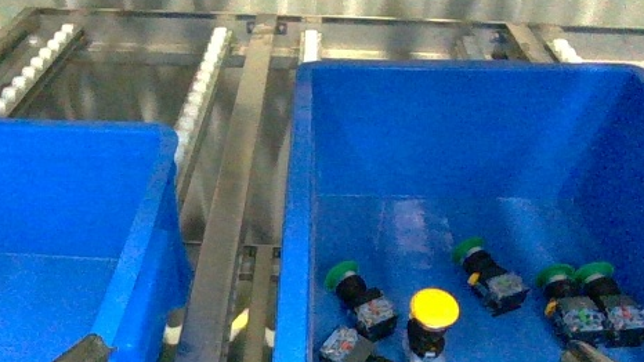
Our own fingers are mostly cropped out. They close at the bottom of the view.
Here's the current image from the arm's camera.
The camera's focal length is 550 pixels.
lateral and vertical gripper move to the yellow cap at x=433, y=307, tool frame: 124 millimetres to the right and 224 millimetres down
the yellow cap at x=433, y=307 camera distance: 475 millimetres
